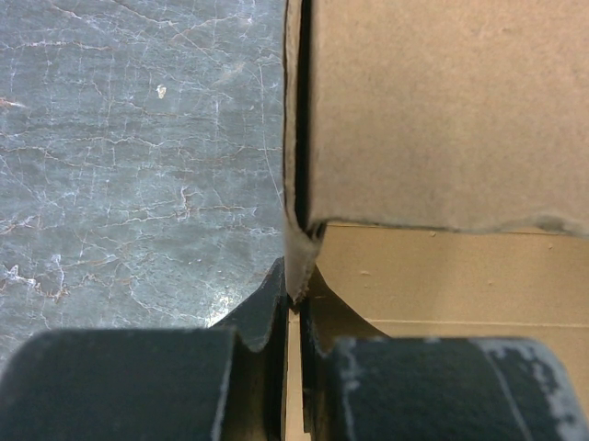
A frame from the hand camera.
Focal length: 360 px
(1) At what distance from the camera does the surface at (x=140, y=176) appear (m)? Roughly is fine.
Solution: 0.24 metres
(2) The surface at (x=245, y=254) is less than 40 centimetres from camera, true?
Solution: yep
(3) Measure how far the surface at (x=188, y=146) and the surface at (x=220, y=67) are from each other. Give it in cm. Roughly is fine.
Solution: 6 centimetres
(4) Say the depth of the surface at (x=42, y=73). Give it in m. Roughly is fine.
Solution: 0.25 metres
